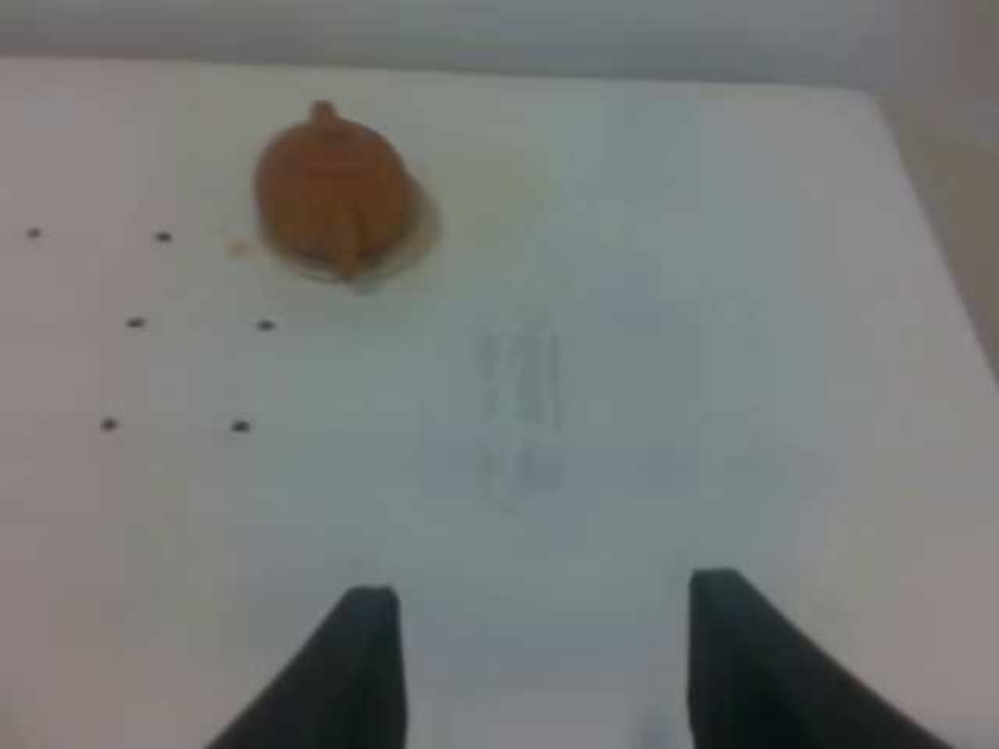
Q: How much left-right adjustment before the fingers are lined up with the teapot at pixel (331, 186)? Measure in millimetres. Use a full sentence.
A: To line the gripper up with the teapot at pixel (331, 186), it needs to move 84 millimetres to the left.
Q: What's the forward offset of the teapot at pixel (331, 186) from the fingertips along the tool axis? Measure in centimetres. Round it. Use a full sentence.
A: For the fingertips to be even with the teapot at pixel (331, 186), the arm must advance 43 centimetres.
